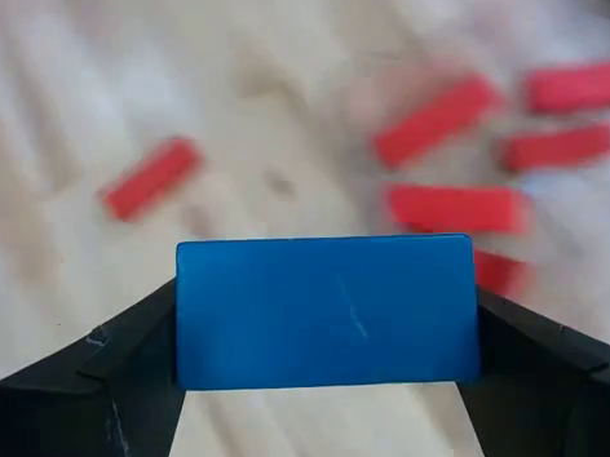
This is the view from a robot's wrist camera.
distance from camera to the blue block at pixel (327, 311)	3.3 inches
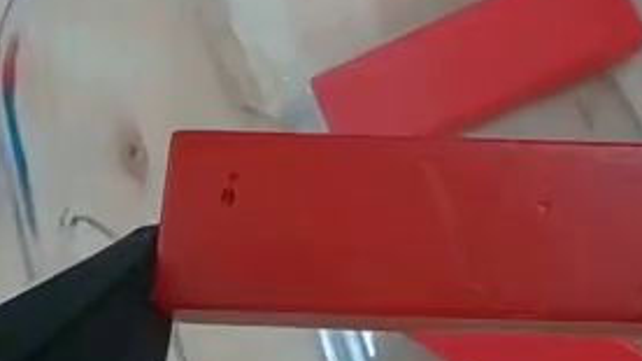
distance from camera to the red block at pixel (443, 236)	3.7 inches
